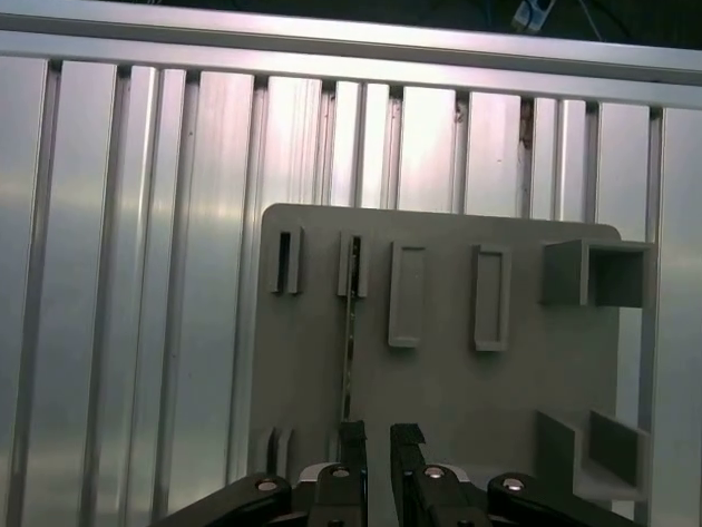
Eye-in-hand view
distance from camera to pixel [244, 194] (inches): 10.0
which nearer pixel [652, 18] vs pixel [306, 409]: pixel [306, 409]
viewer distance to pixel [245, 32] (inches): 10.2
pixel [175, 412] to pixel [306, 409] straight line (inches): 3.0
